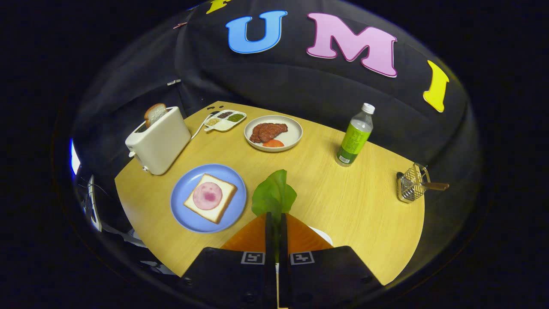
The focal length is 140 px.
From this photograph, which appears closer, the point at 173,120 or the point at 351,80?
the point at 173,120

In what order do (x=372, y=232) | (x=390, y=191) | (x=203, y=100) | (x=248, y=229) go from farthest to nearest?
(x=203, y=100) > (x=390, y=191) > (x=372, y=232) > (x=248, y=229)

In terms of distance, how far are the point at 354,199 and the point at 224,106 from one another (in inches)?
29.79

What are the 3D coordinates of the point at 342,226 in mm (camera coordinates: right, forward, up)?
(141, 256, -168)

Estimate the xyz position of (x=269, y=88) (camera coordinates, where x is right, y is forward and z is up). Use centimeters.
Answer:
(-3.9, 57.2, 38.2)

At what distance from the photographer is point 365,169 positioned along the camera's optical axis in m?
0.377

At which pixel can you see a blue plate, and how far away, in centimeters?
(182, 188), 29.3 centimeters

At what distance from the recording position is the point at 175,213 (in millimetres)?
235

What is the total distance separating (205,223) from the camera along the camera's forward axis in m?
0.241

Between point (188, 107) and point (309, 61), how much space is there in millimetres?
946

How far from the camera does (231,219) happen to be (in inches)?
10.02

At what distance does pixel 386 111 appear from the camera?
0.405 meters

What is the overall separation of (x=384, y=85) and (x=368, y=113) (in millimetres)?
282

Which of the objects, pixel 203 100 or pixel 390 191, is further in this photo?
pixel 203 100

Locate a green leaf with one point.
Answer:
[274, 194]

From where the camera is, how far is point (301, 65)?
1.387ft

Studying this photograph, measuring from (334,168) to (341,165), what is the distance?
0.026 m

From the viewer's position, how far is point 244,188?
0.972ft

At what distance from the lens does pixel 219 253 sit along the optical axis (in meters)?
0.060

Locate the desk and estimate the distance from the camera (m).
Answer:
[343, 201], 0.301 m

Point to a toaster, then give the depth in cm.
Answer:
[161,143], 30.0 cm
